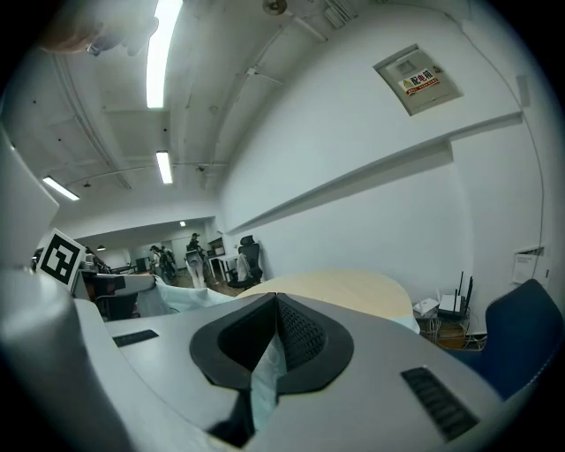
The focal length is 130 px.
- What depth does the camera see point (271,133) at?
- 159.1 cm
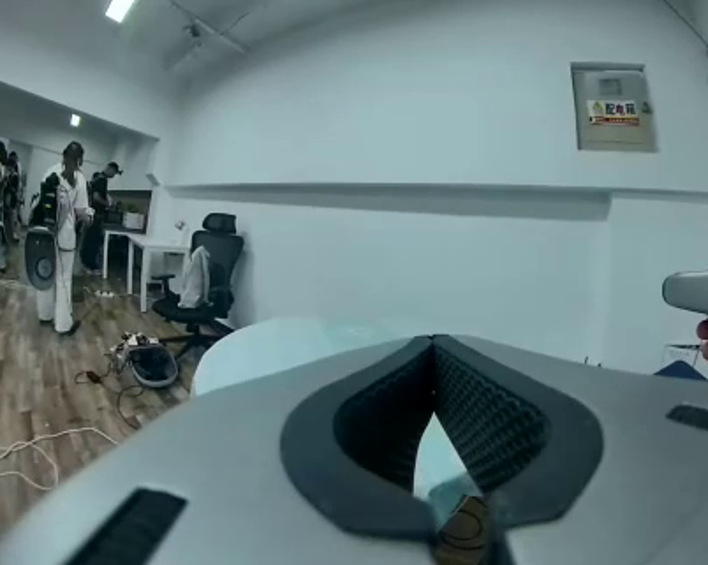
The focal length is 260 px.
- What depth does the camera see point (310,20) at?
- 171.8 cm
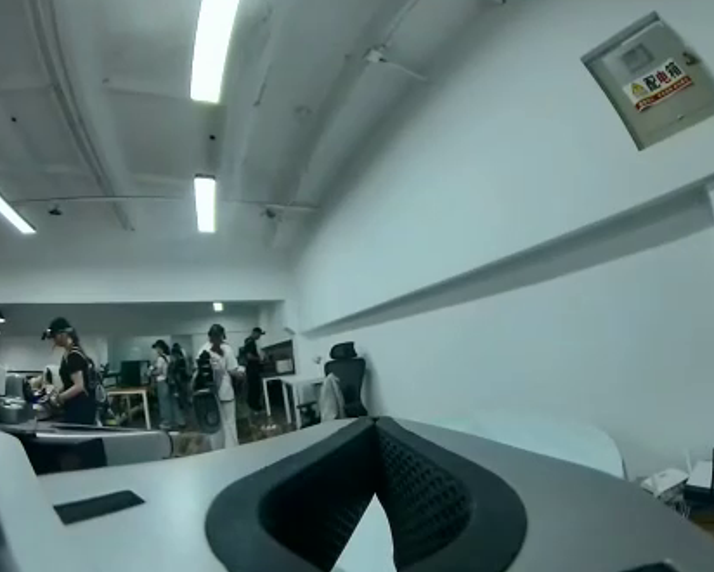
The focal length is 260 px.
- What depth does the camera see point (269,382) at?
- 449.4 cm
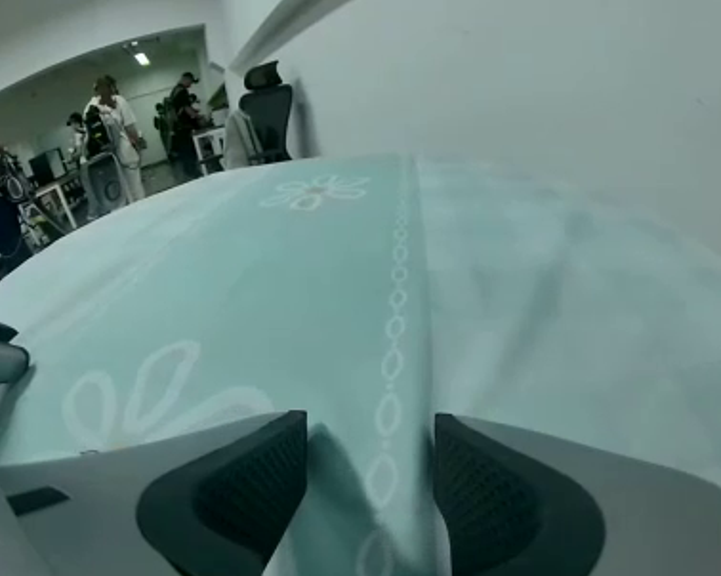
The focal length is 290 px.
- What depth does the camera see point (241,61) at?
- 238.5 cm
